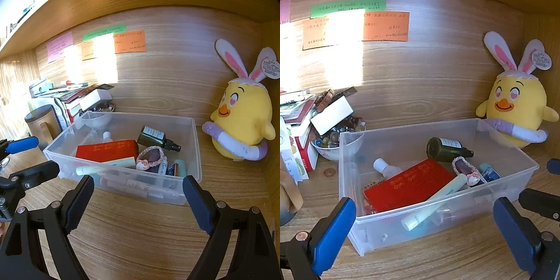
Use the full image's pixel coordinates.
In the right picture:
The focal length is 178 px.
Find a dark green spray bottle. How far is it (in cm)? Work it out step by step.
Position in the image: (448, 148)
Edge pixels: (448, 163), (452, 140)
Apparent span = √((452 - 448)² + (163 - 140)²) = 23 px
Real span ≈ 4.0 cm
Depth = focal length × real span / apparent span = 178 × 4.0 / 23 = 31.0 cm
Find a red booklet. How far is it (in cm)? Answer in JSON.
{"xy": [410, 184], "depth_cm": 23.5}
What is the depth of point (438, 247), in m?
0.192
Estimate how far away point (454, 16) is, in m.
0.298
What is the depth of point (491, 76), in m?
0.409
